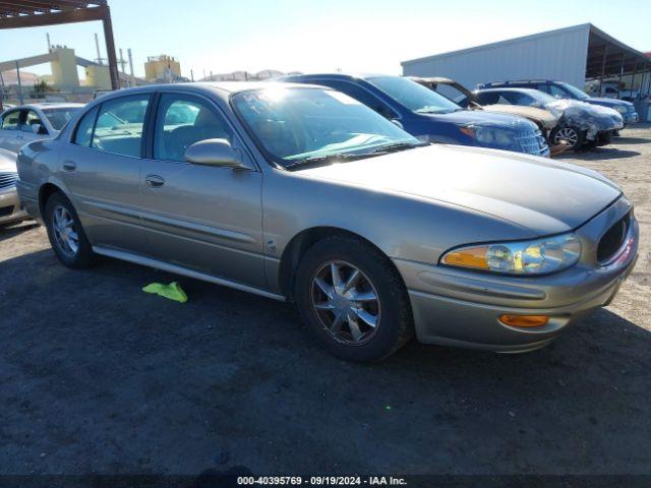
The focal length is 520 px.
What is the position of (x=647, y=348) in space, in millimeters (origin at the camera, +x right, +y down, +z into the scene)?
(1903, 616, 3049)

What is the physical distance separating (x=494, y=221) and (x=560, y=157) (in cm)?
1032

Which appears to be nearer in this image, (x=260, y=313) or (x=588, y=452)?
(x=588, y=452)

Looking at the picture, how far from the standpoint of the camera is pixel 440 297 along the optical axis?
2.50 meters

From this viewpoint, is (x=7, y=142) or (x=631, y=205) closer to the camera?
(x=631, y=205)

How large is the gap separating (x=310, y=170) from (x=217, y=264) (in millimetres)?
961

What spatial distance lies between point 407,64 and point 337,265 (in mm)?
25582

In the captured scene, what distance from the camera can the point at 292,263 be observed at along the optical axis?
3123mm

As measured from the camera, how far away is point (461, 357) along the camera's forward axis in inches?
120

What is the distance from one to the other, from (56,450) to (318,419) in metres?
1.20

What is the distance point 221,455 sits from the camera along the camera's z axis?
2.27m

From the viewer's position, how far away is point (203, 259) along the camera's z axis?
3.54m

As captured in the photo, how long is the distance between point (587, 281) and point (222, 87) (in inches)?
102

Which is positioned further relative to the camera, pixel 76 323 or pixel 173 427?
pixel 76 323

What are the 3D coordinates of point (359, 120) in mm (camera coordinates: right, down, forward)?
(259, -938, 3916)

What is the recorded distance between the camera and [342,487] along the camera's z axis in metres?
2.09

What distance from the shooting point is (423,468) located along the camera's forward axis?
218 centimetres

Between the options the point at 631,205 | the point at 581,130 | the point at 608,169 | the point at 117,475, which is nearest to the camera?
the point at 117,475

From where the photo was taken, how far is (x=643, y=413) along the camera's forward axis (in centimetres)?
247

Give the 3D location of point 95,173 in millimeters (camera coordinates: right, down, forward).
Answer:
(-1841, -565, 4121)

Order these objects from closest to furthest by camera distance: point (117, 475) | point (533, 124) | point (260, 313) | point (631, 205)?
1. point (117, 475)
2. point (631, 205)
3. point (260, 313)
4. point (533, 124)

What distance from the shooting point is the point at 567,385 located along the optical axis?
8.89ft

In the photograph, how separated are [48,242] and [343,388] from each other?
4603mm
